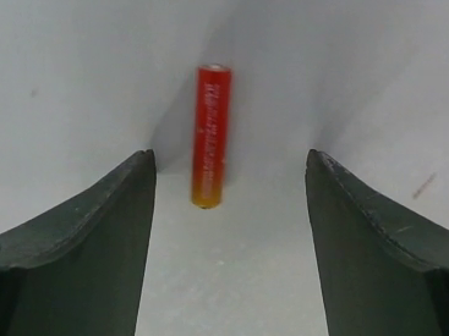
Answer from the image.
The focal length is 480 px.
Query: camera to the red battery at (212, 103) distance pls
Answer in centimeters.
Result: I'd estimate 14.5 centimeters.
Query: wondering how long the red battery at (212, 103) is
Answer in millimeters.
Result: It's 46 millimeters long.
